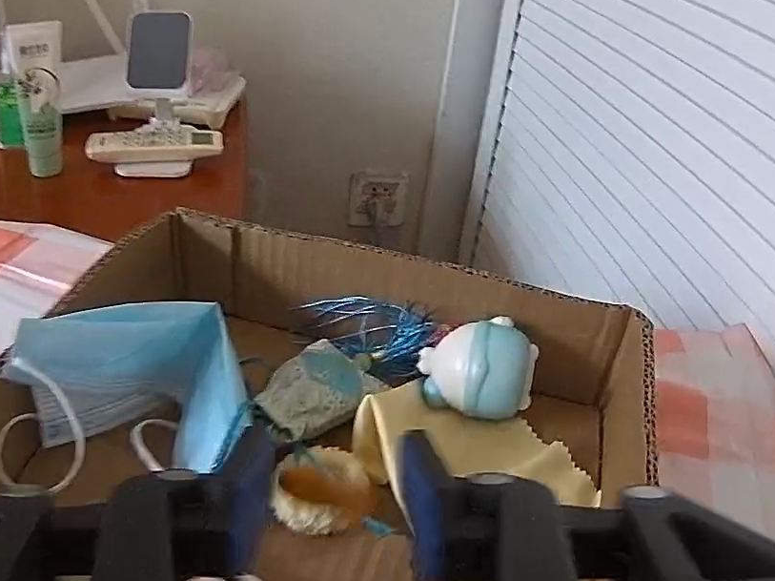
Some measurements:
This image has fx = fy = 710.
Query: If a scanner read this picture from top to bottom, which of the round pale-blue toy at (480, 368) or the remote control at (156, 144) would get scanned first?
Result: The remote control.
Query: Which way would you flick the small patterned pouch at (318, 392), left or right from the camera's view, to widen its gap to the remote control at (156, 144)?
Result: Right.
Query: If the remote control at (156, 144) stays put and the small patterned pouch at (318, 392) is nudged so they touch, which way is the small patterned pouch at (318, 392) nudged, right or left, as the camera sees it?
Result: Left.
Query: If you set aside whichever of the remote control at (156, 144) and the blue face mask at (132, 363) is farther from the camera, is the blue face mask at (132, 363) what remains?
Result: Yes.
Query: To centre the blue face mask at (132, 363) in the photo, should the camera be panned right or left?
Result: Left.
